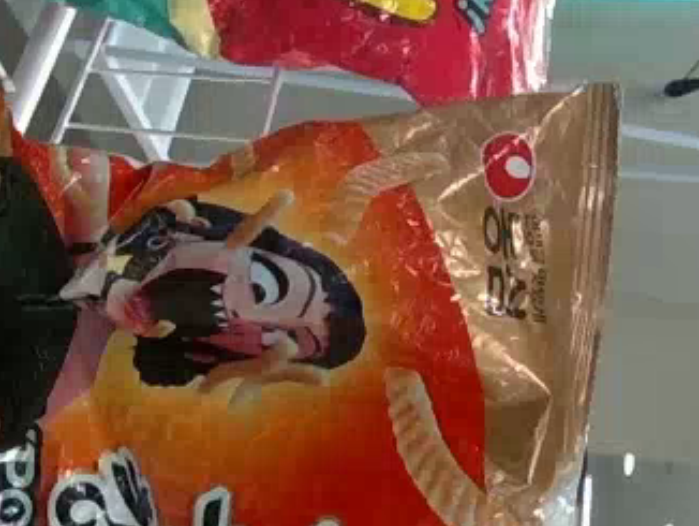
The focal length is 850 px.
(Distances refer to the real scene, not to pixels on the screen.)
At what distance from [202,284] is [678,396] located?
1617mm

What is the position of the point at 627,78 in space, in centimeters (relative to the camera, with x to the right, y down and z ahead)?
(51.2, -34.0, 156.8)

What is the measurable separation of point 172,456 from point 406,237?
70 mm

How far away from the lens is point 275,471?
0.583ft

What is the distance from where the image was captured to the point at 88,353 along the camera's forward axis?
18.8 cm

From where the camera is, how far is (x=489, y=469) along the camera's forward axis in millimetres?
172

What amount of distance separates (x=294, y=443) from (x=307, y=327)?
2.5 cm

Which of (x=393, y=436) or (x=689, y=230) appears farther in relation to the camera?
(x=689, y=230)

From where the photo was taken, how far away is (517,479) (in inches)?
6.78

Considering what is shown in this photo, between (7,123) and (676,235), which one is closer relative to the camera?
(7,123)

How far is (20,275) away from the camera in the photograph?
0.529 ft

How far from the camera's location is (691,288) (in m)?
1.348

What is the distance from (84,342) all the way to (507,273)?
0.093 meters

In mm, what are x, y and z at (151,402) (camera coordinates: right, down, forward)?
(-44, 31, 187)

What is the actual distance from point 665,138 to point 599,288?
1.078m

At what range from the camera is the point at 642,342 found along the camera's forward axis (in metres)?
1.453

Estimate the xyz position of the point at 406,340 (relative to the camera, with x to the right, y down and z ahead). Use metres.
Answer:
(0.012, 0.016, 0.174)

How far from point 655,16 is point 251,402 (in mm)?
1657

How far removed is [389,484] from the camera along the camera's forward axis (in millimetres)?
173

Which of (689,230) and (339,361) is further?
(689,230)

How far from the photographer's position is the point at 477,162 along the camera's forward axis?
181 mm
